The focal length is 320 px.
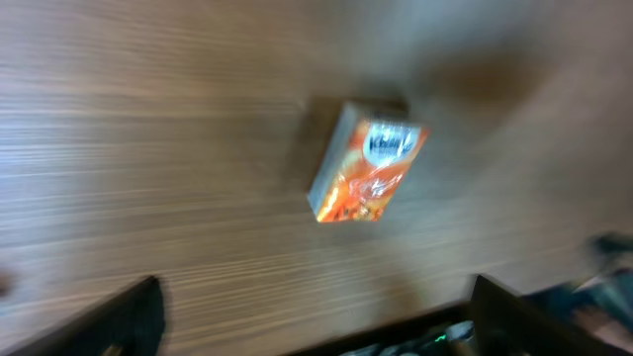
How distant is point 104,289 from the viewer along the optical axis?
21.5 centimetres

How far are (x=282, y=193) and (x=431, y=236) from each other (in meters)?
0.19

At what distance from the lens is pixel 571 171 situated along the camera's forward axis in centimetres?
33.9

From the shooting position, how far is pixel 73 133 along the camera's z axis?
0.14 meters

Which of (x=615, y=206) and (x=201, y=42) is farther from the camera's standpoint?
(x=615, y=206)

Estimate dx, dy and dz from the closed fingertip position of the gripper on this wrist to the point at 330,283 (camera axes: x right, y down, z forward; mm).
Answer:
(14, 71, 225)

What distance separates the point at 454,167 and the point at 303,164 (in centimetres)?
13.4

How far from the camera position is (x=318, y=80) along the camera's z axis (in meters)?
0.17

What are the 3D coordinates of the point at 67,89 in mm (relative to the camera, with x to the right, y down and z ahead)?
(-102, -36, 130)

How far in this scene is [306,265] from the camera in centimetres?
28.2

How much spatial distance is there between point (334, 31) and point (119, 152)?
0.393 ft

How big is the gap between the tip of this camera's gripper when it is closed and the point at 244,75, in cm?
10.6

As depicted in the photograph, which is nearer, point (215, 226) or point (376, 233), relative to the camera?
point (215, 226)

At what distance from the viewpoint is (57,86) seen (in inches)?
5.04

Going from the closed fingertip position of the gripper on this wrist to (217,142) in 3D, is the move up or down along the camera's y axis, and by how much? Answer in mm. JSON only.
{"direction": "up", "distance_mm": 53}

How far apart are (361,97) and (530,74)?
0.423 feet

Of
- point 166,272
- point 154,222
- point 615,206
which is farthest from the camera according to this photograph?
point 615,206

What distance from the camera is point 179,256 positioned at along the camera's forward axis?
0.22 metres

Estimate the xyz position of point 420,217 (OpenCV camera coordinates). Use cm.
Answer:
(9.5, 3.5, 29.5)

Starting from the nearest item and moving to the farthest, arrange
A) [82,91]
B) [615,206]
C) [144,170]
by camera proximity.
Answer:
[82,91] < [144,170] < [615,206]

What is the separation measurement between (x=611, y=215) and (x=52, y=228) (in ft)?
2.21

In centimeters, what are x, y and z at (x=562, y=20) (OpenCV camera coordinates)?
(15.1, -9.8, 19.6)

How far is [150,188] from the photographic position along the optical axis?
6.89 inches

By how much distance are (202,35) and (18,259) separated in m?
0.16

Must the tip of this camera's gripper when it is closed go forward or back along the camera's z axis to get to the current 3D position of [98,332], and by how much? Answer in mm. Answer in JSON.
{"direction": "back", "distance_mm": 29}

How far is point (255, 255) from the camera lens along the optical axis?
0.813ft

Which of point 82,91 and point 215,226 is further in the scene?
point 215,226
